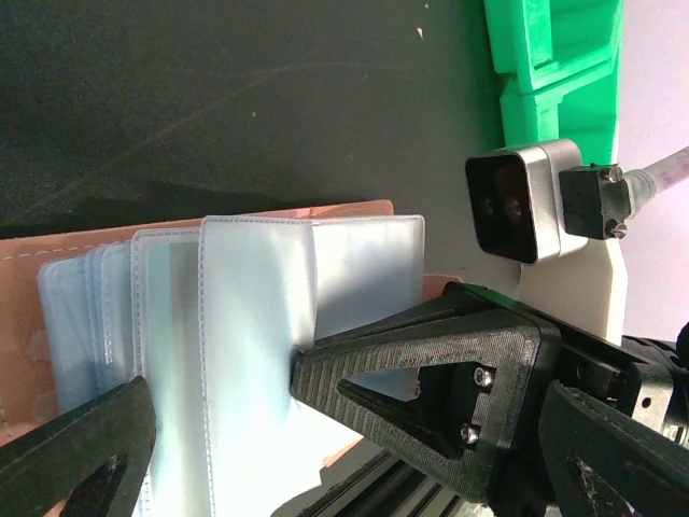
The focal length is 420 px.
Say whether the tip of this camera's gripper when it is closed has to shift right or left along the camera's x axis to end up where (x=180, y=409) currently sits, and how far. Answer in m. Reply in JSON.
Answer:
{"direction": "left", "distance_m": 0.041}

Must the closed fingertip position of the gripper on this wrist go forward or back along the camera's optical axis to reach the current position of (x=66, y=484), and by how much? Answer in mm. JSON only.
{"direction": "back", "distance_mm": 28}

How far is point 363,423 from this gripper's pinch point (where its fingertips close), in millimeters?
48

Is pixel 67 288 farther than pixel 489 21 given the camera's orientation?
No

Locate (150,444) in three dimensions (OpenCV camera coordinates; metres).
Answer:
(-0.044, 0.041, 0.094)

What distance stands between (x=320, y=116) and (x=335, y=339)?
83 millimetres

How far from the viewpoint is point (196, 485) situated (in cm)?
10.7

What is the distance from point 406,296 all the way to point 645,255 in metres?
0.62

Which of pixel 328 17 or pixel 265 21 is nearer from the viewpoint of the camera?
pixel 265 21

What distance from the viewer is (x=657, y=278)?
0.62 m

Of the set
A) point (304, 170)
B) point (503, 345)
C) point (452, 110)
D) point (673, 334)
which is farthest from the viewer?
point (673, 334)

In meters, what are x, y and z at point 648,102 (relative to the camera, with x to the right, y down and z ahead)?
(0.452, -0.237, 0.624)

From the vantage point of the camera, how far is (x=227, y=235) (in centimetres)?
10.7

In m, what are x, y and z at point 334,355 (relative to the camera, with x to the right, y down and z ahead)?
(-0.004, 0.030, 0.136)

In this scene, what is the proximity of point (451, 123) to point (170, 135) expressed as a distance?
0.664 ft

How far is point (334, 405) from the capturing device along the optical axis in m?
0.14

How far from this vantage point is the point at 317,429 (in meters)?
0.15

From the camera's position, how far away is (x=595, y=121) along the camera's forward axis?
1.468ft

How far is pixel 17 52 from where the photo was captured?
0.08 m

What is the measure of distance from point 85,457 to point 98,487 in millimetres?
14

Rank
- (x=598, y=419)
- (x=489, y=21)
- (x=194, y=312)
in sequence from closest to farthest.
(x=598, y=419), (x=194, y=312), (x=489, y=21)

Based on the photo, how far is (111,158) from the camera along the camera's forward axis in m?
0.10

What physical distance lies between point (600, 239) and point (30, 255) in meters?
0.15

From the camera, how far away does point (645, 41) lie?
0.63 meters

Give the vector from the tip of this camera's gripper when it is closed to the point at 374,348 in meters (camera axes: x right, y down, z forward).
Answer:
(0.008, -0.005, 0.040)

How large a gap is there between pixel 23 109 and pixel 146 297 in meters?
0.04

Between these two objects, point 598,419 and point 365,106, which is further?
point 365,106
